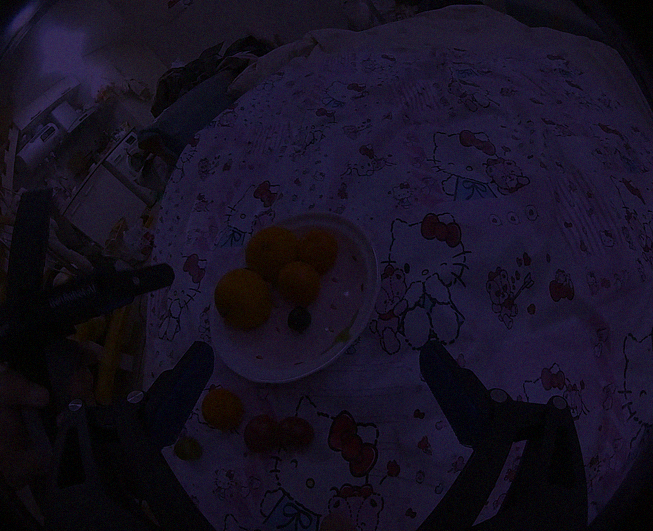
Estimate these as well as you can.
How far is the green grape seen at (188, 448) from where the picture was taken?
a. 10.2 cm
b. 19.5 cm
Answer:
b
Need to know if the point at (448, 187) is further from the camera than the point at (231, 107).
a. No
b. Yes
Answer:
a
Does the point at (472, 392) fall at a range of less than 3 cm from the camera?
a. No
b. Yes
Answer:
a
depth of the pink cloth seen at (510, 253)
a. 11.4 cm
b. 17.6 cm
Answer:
b
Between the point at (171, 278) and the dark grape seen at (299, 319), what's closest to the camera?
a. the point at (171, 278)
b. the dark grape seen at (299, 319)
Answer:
a
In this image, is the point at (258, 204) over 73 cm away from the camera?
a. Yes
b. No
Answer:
b
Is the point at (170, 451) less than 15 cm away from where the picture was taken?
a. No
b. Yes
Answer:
a
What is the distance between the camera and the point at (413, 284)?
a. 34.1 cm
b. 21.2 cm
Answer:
b
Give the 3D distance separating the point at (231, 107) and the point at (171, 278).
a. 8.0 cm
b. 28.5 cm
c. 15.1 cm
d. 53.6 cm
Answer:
d
